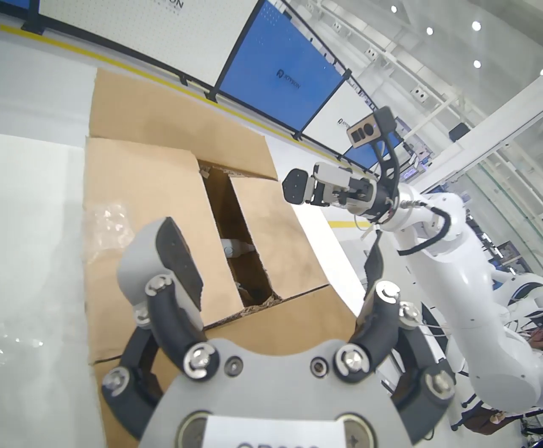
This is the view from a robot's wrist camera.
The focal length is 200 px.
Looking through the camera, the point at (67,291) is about 0.8 feet away.
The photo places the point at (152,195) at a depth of 0.7 feet.
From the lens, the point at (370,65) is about 16.7 feet away.
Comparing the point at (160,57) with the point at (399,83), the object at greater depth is the point at (399,83).
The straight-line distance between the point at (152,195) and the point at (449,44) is 25.2 feet.
